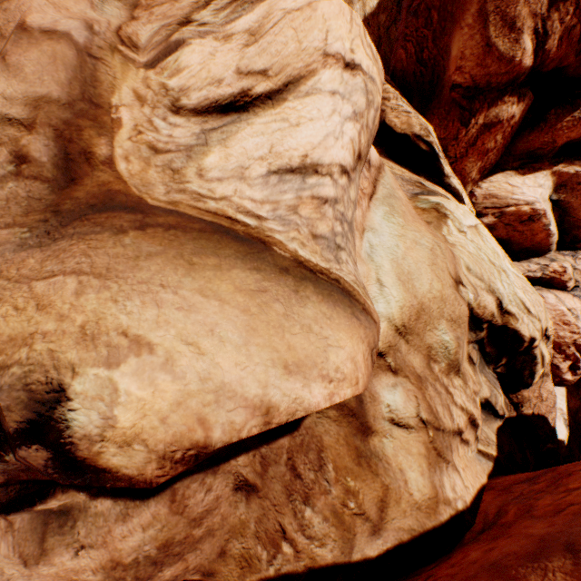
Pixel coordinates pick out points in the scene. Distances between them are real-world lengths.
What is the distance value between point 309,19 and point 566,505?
313 inches

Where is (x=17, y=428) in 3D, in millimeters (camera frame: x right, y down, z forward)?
(-2599, 1319, 2768)

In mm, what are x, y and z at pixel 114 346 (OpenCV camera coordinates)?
(-1815, 577, 3002)

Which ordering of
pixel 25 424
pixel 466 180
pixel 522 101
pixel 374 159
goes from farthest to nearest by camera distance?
1. pixel 466 180
2. pixel 522 101
3. pixel 374 159
4. pixel 25 424

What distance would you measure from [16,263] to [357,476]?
5.95m

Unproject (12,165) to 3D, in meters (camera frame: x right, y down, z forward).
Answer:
(-4.16, -1.87, 4.35)

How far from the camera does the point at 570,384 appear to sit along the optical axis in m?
12.6

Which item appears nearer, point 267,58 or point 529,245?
point 267,58

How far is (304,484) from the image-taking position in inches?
193

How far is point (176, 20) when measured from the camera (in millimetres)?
5559

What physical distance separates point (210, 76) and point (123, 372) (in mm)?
5067

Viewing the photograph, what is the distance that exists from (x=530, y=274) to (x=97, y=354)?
50.5 ft

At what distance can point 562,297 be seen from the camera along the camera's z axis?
1206cm

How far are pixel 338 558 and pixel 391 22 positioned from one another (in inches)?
1107

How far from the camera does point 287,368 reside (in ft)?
10.6

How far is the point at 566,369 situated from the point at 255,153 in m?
15.4

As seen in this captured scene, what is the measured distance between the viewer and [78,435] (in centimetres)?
282

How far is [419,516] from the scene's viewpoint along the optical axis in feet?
16.3

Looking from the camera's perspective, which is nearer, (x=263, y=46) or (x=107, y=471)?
(x=107, y=471)

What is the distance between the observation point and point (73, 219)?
4.11 meters

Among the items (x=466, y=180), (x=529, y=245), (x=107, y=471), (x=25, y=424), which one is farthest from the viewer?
(x=466, y=180)

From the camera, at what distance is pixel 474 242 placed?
299 inches

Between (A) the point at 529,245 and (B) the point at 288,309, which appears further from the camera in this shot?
(A) the point at 529,245
